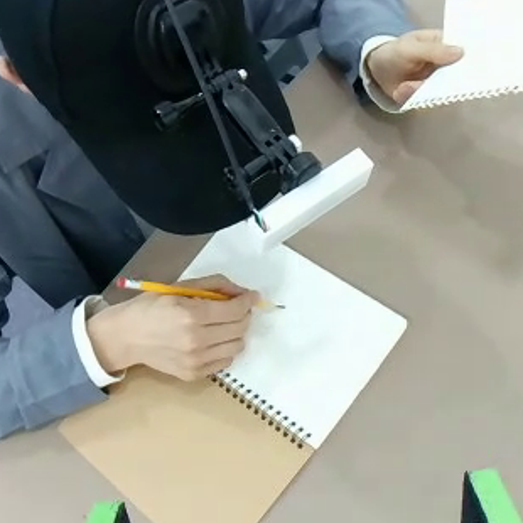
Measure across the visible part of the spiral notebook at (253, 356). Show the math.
Real span ≈ 27.8 cm
Endpoints: (135, 503), (324, 270)
Span in the image = √((324 - 135)² + (503 - 270)²) = 300 px
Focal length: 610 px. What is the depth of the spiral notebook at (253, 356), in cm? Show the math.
Depth = focal length × real span / span in the image = 610 × 27.8 / 300 = 56.5 cm
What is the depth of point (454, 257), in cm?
55.2
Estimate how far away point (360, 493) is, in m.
0.50
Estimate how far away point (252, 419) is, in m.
0.54
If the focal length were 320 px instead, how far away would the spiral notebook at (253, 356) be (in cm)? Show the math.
Depth = focal length × real span / span in the image = 320 × 27.8 / 300 = 29.7 cm
